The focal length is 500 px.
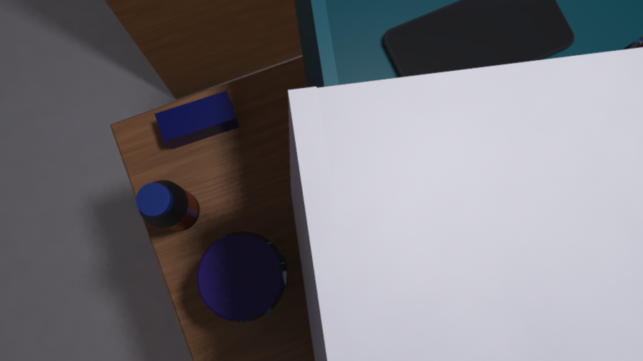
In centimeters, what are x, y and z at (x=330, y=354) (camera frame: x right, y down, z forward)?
(0.4, 7.3, 21.2)

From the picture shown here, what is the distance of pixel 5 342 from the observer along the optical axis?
4.343 feet

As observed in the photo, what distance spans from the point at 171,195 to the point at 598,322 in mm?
353

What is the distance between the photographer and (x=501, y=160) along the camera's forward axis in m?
0.230

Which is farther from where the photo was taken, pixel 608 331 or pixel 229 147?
pixel 229 147

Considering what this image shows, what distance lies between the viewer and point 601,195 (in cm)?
23.0

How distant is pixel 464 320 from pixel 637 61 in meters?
0.150

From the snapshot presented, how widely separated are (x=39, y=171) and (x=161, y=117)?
1.066 meters

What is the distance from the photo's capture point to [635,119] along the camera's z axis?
0.777ft

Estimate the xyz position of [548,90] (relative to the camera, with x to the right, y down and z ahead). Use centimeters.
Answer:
(10.7, -4.2, 23.7)

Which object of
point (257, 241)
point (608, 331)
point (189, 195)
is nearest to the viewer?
point (608, 331)

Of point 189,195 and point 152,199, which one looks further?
point 189,195

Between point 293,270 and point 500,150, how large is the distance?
1.165 feet

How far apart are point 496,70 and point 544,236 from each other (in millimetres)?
80

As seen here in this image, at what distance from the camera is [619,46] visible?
0.417m

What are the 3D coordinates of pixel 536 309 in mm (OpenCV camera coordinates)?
(94, 56, 220)

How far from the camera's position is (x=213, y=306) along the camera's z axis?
0.422m

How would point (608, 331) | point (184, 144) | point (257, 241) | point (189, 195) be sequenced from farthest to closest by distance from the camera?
point (184, 144), point (189, 195), point (257, 241), point (608, 331)

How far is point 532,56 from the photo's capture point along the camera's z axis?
1.320 ft

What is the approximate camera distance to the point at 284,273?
1.468 ft

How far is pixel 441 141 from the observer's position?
230 mm

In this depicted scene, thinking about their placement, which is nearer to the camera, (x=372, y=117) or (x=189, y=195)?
(x=372, y=117)
